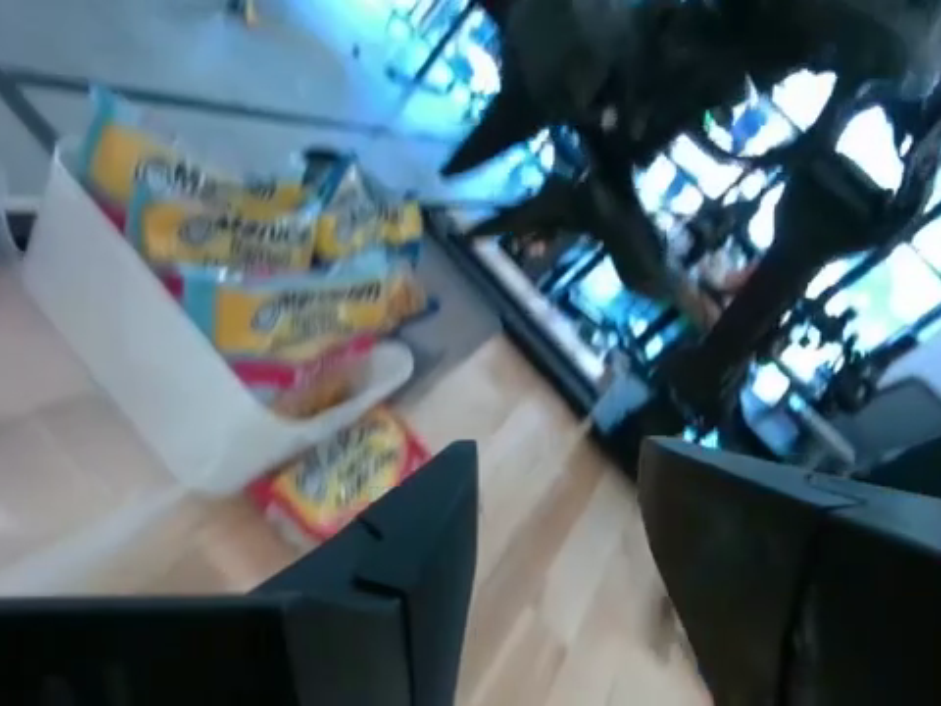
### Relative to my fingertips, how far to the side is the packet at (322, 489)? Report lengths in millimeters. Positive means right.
-113

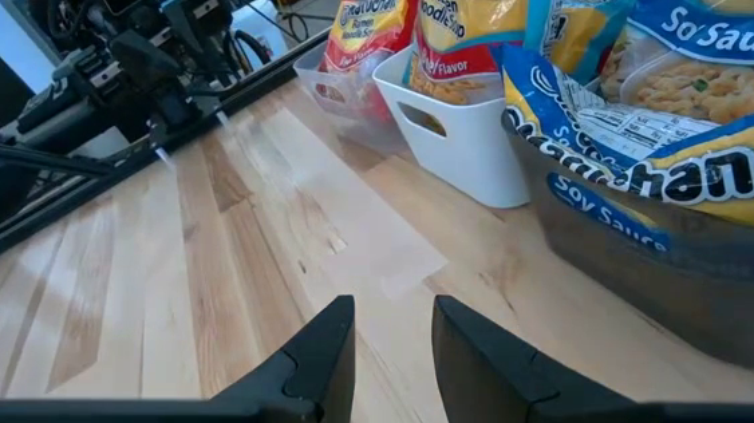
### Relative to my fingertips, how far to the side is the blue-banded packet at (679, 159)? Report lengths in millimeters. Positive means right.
+88

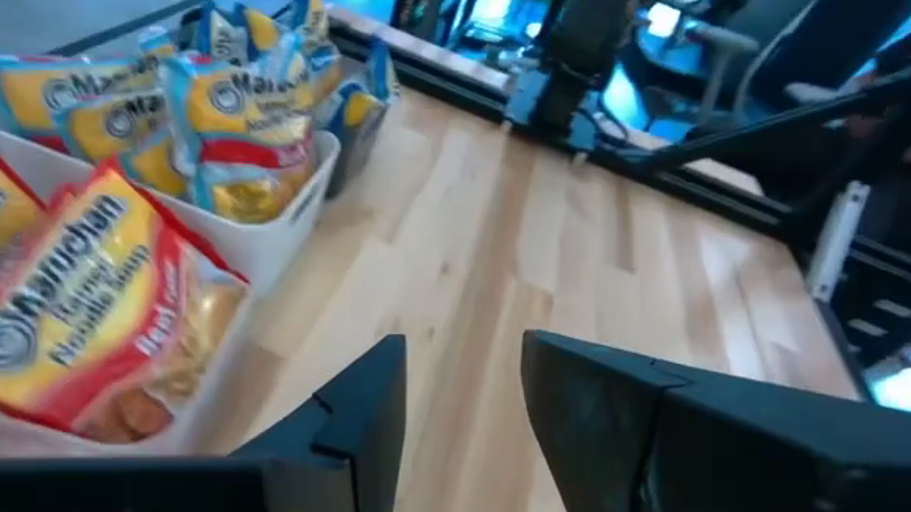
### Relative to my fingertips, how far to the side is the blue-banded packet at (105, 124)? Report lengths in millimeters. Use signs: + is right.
-206

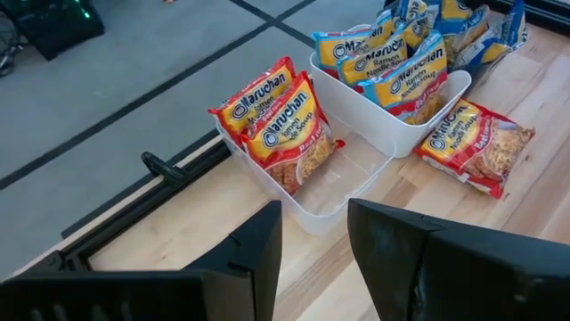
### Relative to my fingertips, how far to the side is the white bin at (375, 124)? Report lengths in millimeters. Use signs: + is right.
+107

